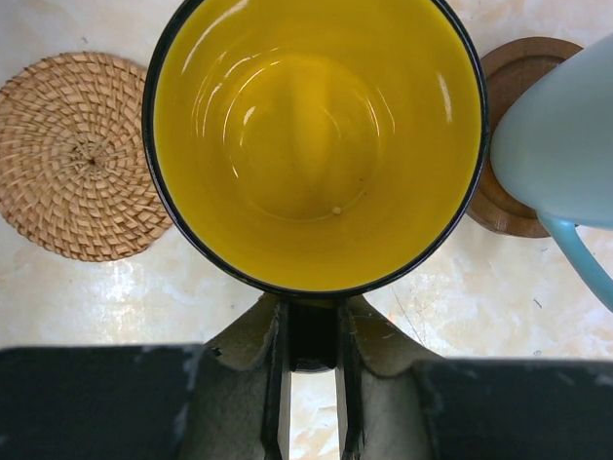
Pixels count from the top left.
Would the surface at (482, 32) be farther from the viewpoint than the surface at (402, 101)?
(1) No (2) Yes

2

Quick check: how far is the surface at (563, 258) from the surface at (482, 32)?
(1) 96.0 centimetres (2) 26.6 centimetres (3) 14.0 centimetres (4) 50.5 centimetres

3

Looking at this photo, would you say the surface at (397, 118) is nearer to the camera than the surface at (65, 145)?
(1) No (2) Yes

2

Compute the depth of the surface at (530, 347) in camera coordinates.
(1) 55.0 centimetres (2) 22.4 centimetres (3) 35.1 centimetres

2

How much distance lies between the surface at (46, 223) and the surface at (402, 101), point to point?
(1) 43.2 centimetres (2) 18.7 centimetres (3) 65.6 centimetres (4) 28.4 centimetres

2

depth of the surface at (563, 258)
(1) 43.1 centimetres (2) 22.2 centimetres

2

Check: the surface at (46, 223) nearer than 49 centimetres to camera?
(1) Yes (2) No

1

